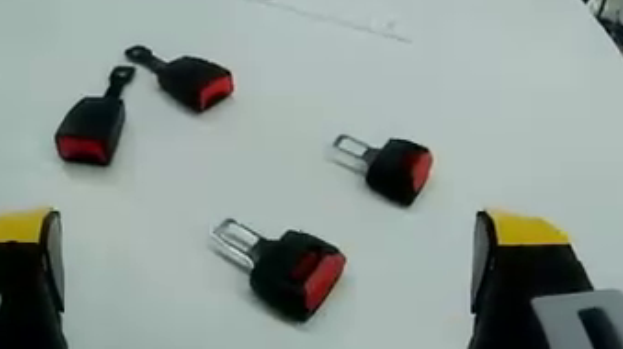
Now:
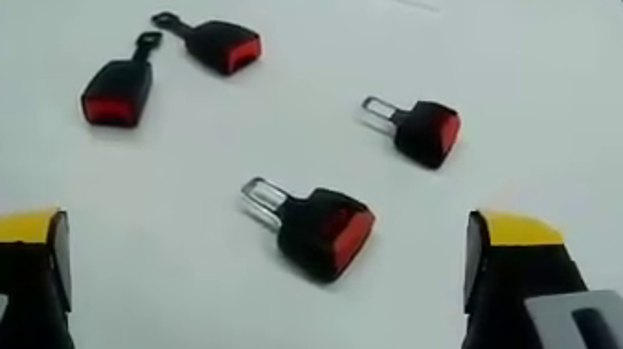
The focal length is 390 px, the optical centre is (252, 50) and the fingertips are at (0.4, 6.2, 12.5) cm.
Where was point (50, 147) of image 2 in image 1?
[24, 184]
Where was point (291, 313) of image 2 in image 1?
out of view
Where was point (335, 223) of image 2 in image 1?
[305, 265]
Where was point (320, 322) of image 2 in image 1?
out of view
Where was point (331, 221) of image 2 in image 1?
[302, 263]
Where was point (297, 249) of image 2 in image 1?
[269, 290]
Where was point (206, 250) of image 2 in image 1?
[180, 290]
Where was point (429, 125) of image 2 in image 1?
[400, 163]
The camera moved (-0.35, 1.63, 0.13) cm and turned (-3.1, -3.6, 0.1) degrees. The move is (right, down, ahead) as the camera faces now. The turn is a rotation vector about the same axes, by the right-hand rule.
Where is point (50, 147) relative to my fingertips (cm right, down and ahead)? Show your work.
Same point in image 1: (24, 184)
Lens distortion: too large to triangulate
Depth ≈ 29.6 cm
Right of the camera ≈ -17.4 cm
Down from the camera ≈ 8.4 cm
Offset = (right, down, depth) - fingertips = (-17.4, 8.4, 29.6) - (0.4, 6.2, 12.5) = (-17.8, 2.2, 17.1) cm
Between the fingers? no
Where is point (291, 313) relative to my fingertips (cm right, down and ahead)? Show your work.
Same point in image 1: out of view, so can't triangulate
Depth ≈ 18.9 cm
Right of the camera ≈ 2.3 cm
Down from the camera ≈ 15.3 cm
Offset = (right, down, depth) - fingertips = (2.3, 15.3, 18.9) - (0.4, 6.2, 12.5) = (1.9, 9.1, 6.4) cm
Between the fingers? no
